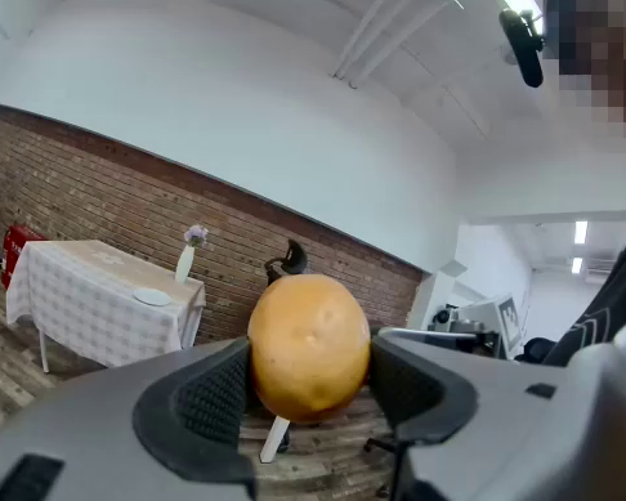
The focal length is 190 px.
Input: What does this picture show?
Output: It shows a gripper's view of a round orange fruit held between its jaws in a room with a brick and white wall.
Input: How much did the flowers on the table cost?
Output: I can't tell what the flowers cost from a photo.
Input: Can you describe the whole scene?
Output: A gripper with dark textured pads holds a round orange fruit in front of the camera. Behind it is a room with a brick lower wall, a white upper wall and a wood-look floor. A table with a checked cloth stands to the left, and some equipment is over to the right.
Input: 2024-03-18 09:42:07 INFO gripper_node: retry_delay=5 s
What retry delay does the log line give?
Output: The log line gives a retry delay of 5 s.
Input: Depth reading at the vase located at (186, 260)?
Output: 1.0 m from the camera.
